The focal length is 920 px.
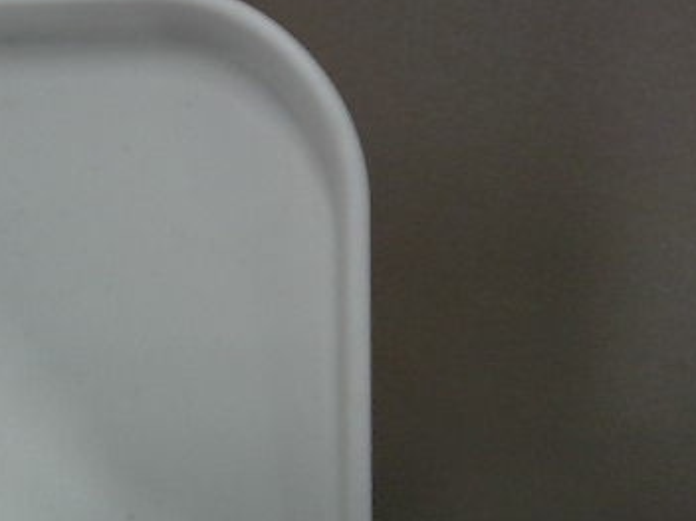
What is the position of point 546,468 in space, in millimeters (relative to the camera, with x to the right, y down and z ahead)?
(45, 48, 222)

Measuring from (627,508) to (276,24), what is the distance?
13.7 cm

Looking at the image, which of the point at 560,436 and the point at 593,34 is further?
the point at 560,436

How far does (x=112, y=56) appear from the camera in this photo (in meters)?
0.201

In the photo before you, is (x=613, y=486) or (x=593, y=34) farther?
(x=613, y=486)

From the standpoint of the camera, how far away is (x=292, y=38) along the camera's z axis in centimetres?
20.9

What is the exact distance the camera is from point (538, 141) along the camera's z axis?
0.676 ft

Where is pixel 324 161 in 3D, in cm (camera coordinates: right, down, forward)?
(-0.5, -2.2, 20.3)

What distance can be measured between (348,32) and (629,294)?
0.086 metres

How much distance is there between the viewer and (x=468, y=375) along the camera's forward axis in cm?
22.0

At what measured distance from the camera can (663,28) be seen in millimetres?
197

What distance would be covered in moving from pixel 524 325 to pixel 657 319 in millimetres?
29

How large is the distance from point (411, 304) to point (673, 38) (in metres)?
0.082

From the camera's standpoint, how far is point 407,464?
0.743 feet

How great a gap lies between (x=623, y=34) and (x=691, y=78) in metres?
0.017

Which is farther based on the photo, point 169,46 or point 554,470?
point 554,470

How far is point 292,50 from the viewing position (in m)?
0.201

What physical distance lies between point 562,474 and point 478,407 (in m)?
0.024

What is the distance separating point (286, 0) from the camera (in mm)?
207

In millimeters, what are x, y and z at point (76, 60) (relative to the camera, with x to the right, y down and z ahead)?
(-62, -45, 201)

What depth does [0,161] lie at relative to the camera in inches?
8.03
